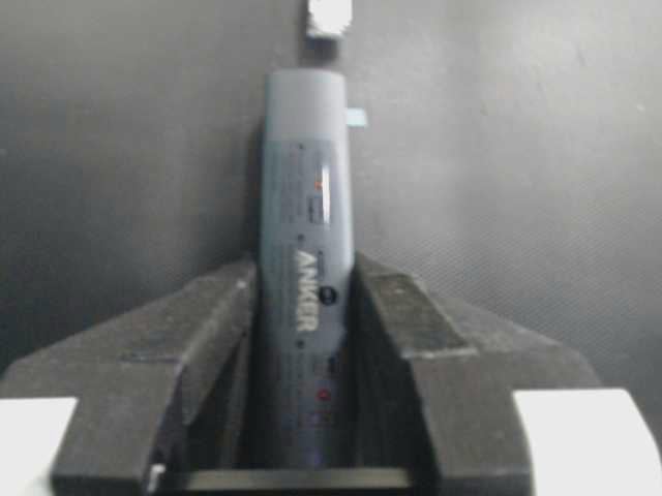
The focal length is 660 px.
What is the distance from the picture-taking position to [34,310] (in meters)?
0.145

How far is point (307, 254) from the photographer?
0.496ft

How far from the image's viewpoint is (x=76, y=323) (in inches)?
5.69

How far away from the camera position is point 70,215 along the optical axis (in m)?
0.153

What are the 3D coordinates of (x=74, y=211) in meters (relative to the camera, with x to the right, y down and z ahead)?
(-0.057, -0.007, 0.153)

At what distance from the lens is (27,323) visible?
0.471 feet

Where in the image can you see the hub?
(301, 196)

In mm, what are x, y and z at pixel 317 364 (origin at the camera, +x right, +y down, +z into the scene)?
(0, 26, 143)

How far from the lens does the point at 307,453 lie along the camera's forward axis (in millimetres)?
137

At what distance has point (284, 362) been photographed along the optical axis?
0.143m

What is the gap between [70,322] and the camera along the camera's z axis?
0.145 m
